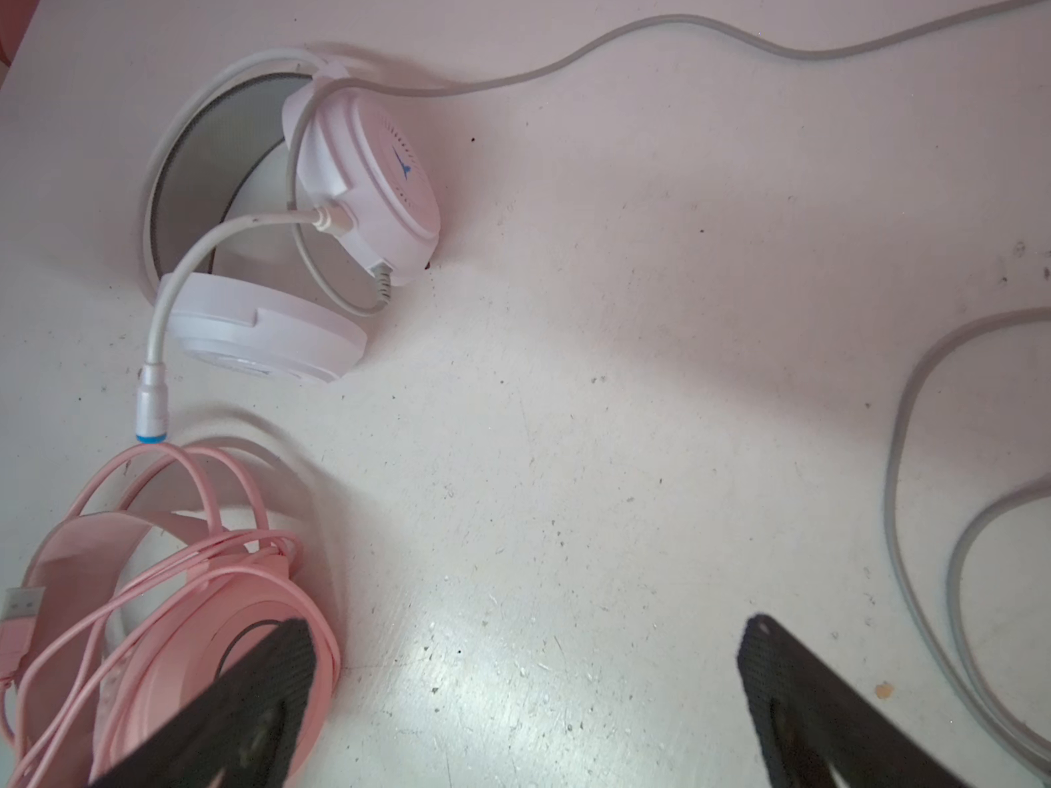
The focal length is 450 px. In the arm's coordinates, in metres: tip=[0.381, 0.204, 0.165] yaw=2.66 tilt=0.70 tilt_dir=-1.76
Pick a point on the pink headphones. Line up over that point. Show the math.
Pink headphones: pixel (105, 695)
Where the gripper would land: (590, 544)
Offset right in the image: about -0.201 m
Offset up in the image: about -0.052 m
Image right, in the arm's axes = (cos(yaw), sin(yaw)) = (cos(2.66), sin(2.66)) = (-0.886, 0.463)
Image up, in the arm's axes = (-sin(yaw), cos(yaw)) = (-0.463, -0.886)
Move = offset right * image right + offset up * image up = -0.201 * (-0.886, 0.463) + (-0.052) * (-0.463, -0.886) = (0.202, -0.047) m
Target = tip + move = (0.381, 0.204) + (0.202, -0.047) = (0.583, 0.157) m
Length of the move = sqrt(0.202^2 + (-0.047)^2) = 0.207 m
Lined up to begin with (within 0.02 m)? 0.207 >= 0.02, so no
